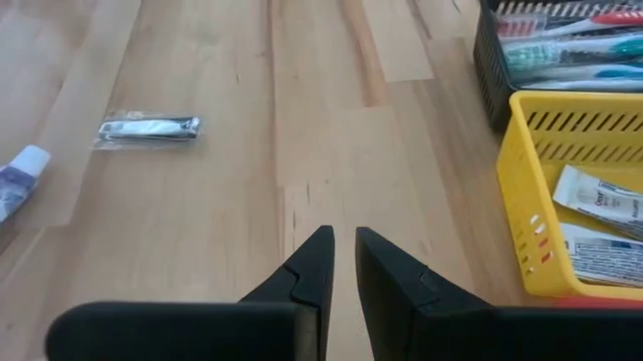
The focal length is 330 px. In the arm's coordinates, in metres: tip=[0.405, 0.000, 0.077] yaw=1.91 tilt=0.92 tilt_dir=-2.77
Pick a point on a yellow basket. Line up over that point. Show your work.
Yellow basket: at (577, 129)
Spot straight below the gripper: (344, 297)
Offset right in the picture ≈ 0.146 m
Offset up in the picture ≈ 0.090 m
Picture right, in the arm's axes = (cos(yaw), sin(yaw)) = (cos(1.91), sin(1.91)) = (-0.333, 0.943)
Picture up, in the arm's axes = (-sin(yaw), cos(yaw)) = (-0.943, -0.333)
Move = offset right · picture right + offset up · picture up = 0.146 · (-0.333, 0.943) + 0.090 · (-0.943, -0.333) = (-0.133, 0.108) m
New position = tip + move = (0.405, 0.000) + (-0.133, 0.108) = (0.272, 0.108) m
Length of the move = √((-0.133)² + 0.108²) = 0.171 m
Lined up to begin with (within 0.02 m)? 0.171 ≥ 0.02, so no
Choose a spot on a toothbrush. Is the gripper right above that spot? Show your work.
Toothbrush: at (534, 54)
Spot straight below the gripper: (344, 297)
Offset right in the picture ≈ 0.140 m
Offset up in the picture ≈ 0.155 m
Picture right, in the arm's axes = (cos(yaw), sin(yaw)) = (cos(1.91), sin(1.91)) = (-0.333, 0.943)
Picture up, in the arm's axes = (-sin(yaw), cos(yaw)) = (-0.943, -0.333)
Move = offset right · picture right + offset up · picture up = 0.140 · (-0.333, 0.943) + 0.155 · (-0.943, -0.333) = (-0.193, 0.080) m
New position = tip + move = (0.405, 0.000) + (-0.193, 0.080) = (0.212, 0.080) m
Length of the move = √((-0.193)² + 0.080²) = 0.209 m
Lined up (within 0.02 m)? 0.209 ≥ 0.02, so no
